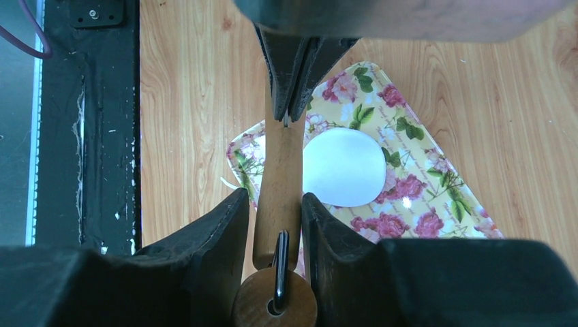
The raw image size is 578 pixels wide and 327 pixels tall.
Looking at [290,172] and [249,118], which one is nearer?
[290,172]

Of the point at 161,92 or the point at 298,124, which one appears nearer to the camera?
the point at 298,124

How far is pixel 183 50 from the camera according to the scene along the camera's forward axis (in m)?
0.375

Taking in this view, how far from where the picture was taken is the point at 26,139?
359 millimetres

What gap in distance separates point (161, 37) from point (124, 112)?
4.29 inches

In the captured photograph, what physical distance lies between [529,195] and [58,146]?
1.869ft

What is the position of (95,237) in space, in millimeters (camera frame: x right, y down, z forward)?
(-226, 89, 342)

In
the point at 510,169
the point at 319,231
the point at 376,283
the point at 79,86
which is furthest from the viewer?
the point at 79,86

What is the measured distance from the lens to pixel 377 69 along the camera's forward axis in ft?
1.153

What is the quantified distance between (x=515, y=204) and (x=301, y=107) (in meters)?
0.324

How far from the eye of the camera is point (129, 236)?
342 mm

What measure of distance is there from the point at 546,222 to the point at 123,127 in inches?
20.30

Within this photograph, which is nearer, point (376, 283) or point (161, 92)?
point (376, 283)

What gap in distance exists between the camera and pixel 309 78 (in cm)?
13.8

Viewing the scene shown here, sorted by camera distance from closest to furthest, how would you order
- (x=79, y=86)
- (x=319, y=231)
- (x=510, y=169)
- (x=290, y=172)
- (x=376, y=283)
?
(x=376, y=283), (x=319, y=231), (x=290, y=172), (x=510, y=169), (x=79, y=86)

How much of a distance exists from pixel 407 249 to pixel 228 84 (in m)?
0.358

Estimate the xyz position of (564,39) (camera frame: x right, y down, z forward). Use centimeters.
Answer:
(35.0, -15.3, 36.5)

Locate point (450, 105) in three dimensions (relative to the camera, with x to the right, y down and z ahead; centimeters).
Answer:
(20.1, -6.8, 35.6)

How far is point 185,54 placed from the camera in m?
0.374

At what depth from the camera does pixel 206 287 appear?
3.04 inches

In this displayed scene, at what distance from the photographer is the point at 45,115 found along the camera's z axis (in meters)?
0.363

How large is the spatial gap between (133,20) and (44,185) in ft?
0.771

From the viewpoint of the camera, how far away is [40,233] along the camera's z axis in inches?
13.49
